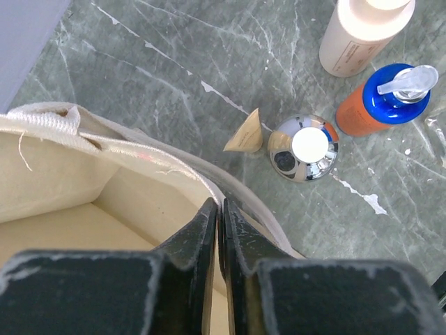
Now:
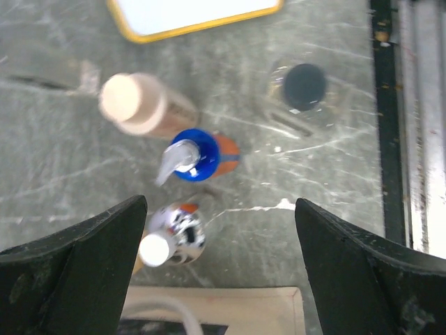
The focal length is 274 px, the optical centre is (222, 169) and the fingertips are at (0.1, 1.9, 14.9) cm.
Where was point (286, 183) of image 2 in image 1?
[389, 184]
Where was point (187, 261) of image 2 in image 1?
[289, 175]
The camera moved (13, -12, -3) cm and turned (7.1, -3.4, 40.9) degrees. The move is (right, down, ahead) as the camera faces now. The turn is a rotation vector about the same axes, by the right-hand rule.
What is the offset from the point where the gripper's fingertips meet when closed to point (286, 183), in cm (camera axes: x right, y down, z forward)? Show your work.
In image 1: (389, 184)
Lens distortion: small
With the camera's turn undone = (389, 184) rotated by (-7.1, 3.4, -40.9) degrees = (388, 94)
Shift in x = 388 − 286 = 102 px
Pixels from centre = 388 − 222 = 166 px
Depth = (focal length × move right − pixels from centre × move ahead) ÷ shift = (274 × 13 − 166 × (-3)) ÷ 102 = (3562 − (-498)) ÷ 102 = 4060 ÷ 102 = 39.8 cm
Right of the camera = (x − centre x) × depth ÷ focal length = (286 − 222) × 39.8 ÷ 274 = 9.3 cm
Down from the camera = (y − centre y) × depth ÷ focal length = (183 − 169) × 39.8 ÷ 274 = 2.0 cm
From the fingertips = (right, down, depth) − fingertips = (9.3, 2.0, 39.8) − (0.1, 1.9, 14.9) = (9.2, 0.1, 24.9) cm
Between the fingers? no
